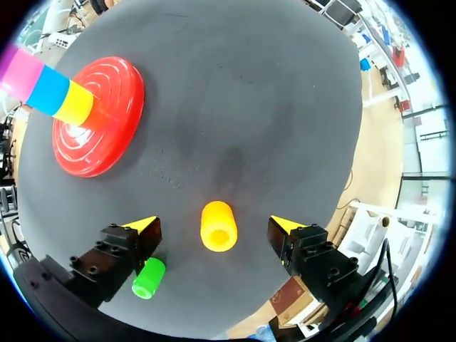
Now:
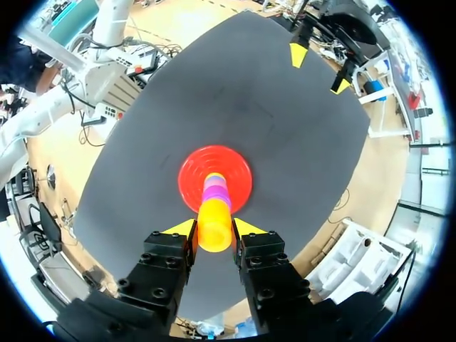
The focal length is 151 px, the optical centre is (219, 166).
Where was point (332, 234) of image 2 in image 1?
[341, 222]
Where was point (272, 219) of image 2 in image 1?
[200, 177]
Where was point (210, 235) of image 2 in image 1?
moved
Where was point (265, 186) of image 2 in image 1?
[168, 99]
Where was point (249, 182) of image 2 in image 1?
[125, 91]
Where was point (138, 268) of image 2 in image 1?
on the gripper
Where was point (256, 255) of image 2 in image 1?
on the gripper
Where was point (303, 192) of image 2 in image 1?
[271, 106]
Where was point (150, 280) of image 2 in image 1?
on the gripper
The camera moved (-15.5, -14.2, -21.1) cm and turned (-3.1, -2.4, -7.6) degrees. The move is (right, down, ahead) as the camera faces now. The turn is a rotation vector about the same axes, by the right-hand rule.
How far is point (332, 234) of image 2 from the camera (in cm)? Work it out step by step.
Same point in image 1: (341, 222)
Lens distortion: too large to triangulate
Depth ≈ 115.4 cm
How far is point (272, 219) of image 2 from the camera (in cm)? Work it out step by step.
Same point in image 1: (200, 177)
Lens distortion: too large to triangulate
Depth ≈ 36.7 cm
